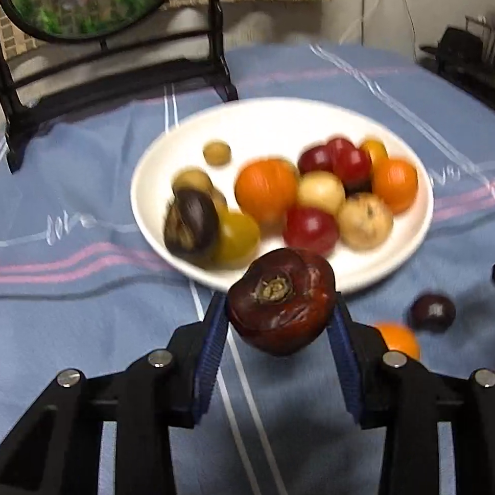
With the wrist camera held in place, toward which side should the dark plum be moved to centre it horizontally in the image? left
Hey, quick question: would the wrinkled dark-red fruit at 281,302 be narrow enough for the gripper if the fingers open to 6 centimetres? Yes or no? yes
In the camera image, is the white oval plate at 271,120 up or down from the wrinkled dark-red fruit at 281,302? up
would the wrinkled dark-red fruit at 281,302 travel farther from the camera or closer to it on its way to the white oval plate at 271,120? farther
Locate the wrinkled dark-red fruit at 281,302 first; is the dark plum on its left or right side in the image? right
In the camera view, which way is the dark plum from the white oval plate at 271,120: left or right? right
